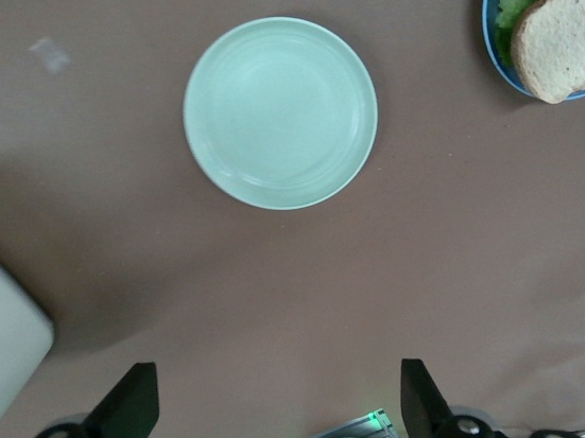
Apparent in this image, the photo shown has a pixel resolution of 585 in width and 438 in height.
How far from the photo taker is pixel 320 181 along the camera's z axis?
47.1 cm

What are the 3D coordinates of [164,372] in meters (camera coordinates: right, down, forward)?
(-0.185, 0.222, 0.600)

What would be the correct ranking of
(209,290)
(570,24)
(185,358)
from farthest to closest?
(185,358) > (209,290) > (570,24)

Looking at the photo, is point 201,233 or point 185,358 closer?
point 201,233

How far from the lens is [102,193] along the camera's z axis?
0.479m

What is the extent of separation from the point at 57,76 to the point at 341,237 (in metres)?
0.356

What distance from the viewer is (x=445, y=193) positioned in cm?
49.3

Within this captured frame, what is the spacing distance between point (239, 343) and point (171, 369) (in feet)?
0.358

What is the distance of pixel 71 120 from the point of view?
442 mm

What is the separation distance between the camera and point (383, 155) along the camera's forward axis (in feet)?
1.545

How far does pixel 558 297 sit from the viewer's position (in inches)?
22.34

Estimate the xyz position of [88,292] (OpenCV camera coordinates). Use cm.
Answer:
(-26.1, 9.4, 53.6)

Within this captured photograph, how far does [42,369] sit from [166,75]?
45.1 centimetres

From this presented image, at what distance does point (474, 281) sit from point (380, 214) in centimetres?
17.2

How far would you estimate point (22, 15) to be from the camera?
15.70 inches

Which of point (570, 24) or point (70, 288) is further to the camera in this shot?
point (70, 288)

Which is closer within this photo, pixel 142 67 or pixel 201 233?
pixel 142 67

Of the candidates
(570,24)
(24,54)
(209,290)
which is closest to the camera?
(570,24)

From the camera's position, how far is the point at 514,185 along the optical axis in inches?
19.35

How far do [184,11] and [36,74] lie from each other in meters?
0.165

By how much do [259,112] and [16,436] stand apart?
0.620 meters

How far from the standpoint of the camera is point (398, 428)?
674 millimetres

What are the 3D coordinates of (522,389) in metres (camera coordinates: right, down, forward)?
(0.370, 0.275, 0.644)
